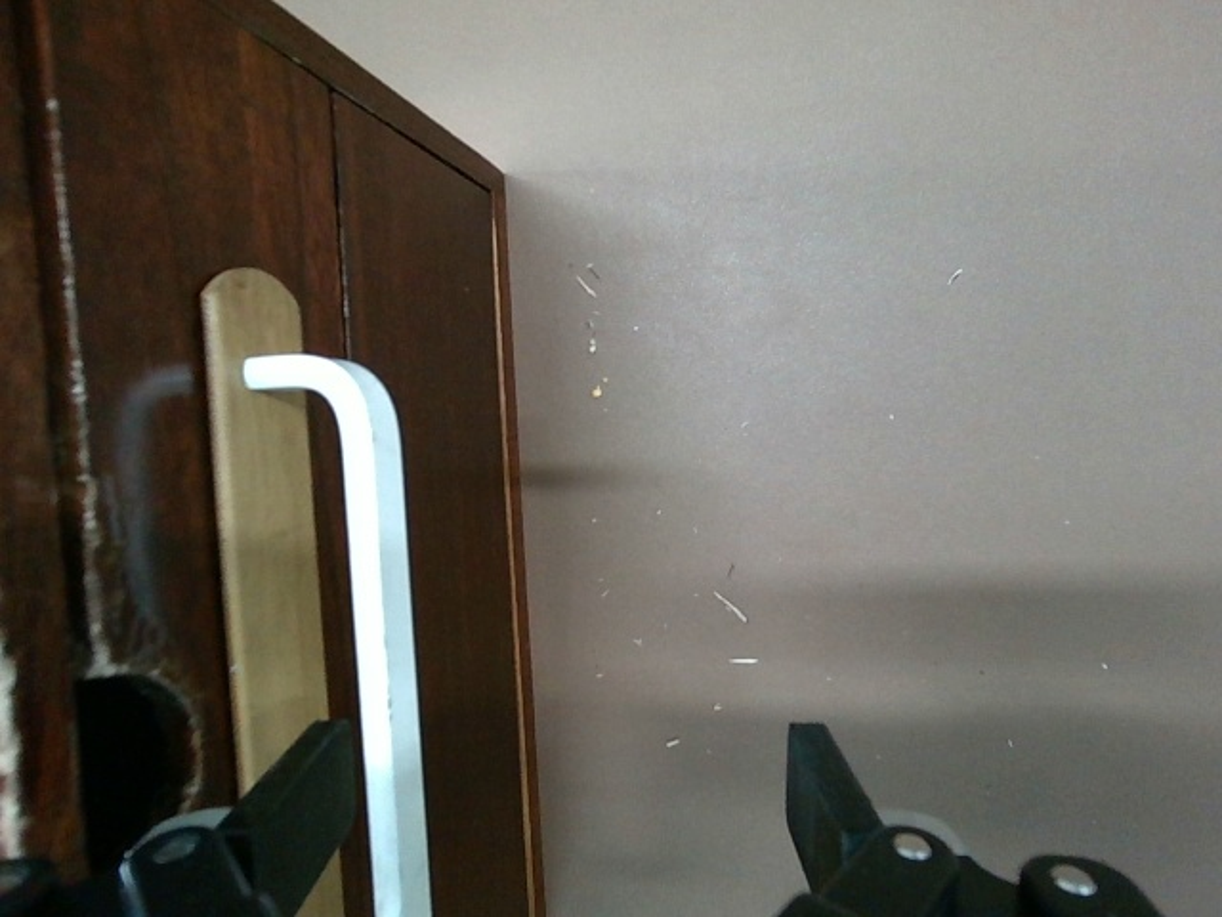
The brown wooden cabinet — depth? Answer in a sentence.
It's roughly 145 mm from the lens.
